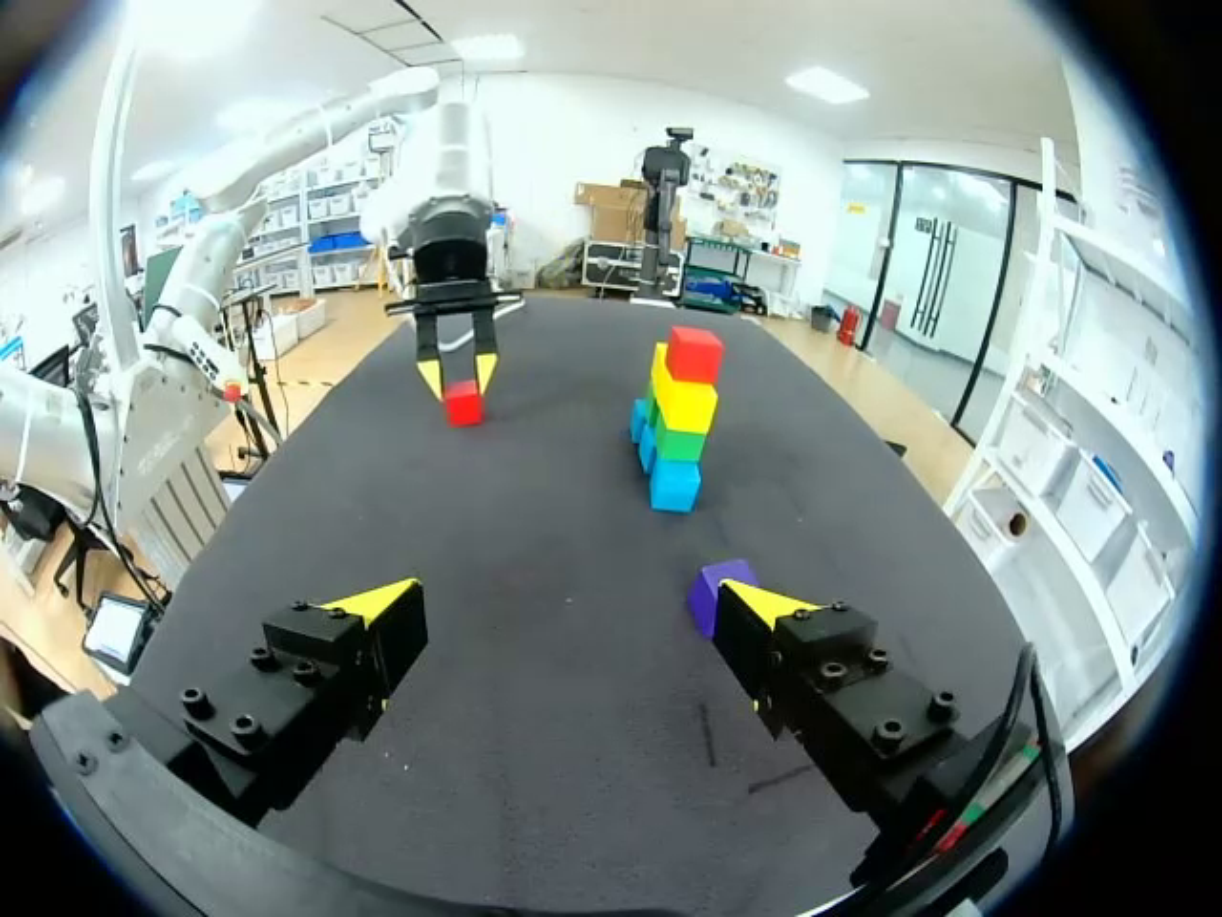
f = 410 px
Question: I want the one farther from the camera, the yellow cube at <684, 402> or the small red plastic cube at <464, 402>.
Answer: small red plastic cube

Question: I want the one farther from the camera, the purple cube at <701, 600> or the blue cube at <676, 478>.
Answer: blue cube

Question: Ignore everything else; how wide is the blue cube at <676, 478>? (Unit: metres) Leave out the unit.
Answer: 0.034

